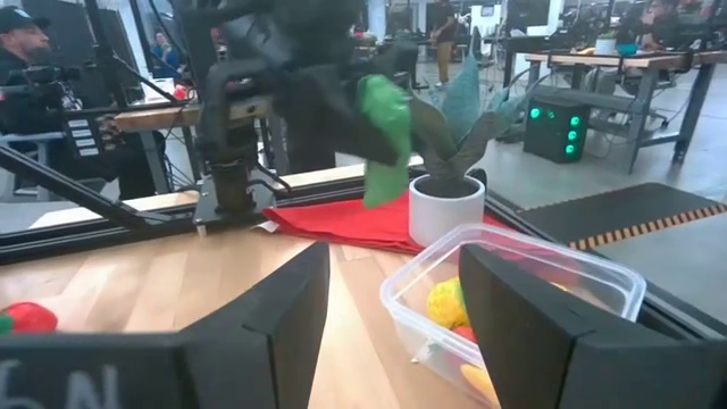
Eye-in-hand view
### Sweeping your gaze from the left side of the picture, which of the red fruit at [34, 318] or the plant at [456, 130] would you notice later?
The plant

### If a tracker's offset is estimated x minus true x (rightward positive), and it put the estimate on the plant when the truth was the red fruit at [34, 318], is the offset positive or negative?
Positive

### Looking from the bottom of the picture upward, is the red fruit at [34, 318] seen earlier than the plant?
Yes

